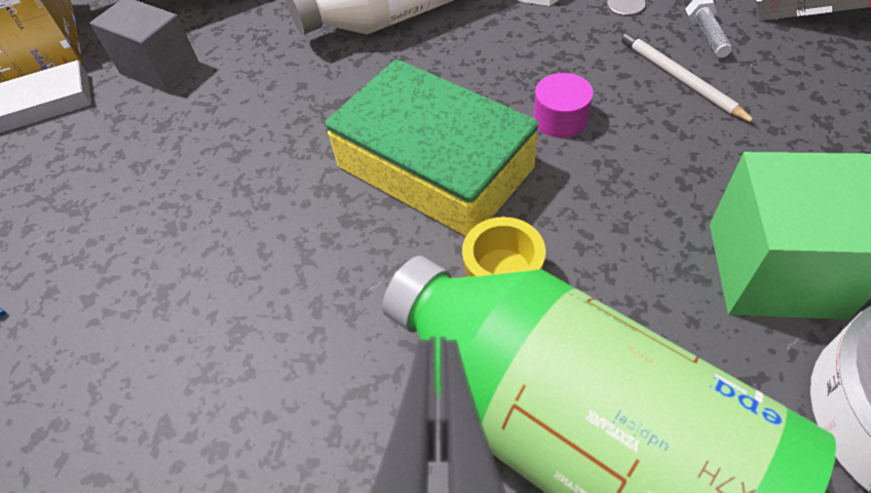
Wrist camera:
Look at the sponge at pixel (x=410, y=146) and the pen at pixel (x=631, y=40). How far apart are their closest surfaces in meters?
0.112 metres

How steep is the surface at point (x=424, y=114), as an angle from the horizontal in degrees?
0 degrees

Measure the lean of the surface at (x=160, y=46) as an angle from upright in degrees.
0 degrees

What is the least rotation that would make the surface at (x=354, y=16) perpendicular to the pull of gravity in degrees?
83 degrees

